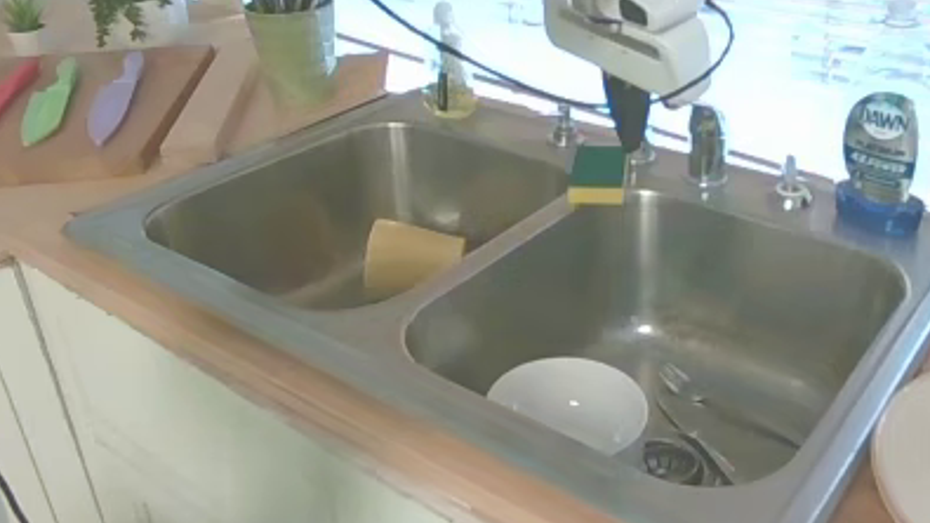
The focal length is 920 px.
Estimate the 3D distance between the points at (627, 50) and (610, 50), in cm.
2.5
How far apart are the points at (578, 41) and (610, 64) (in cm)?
4.8
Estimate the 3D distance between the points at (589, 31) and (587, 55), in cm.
2.8
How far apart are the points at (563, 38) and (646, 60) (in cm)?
12.3
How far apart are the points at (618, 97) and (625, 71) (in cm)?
4.9
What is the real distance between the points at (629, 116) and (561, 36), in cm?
10.5
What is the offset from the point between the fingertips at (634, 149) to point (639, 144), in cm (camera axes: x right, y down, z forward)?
0.4, -0.5, -0.9
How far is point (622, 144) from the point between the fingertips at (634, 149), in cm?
1.6
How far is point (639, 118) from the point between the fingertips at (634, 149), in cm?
4.6
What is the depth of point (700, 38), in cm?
79.7
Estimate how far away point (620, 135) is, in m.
0.931
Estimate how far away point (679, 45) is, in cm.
78.5
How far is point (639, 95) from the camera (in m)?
0.886
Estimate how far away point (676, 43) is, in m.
0.784
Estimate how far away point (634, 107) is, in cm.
89.2
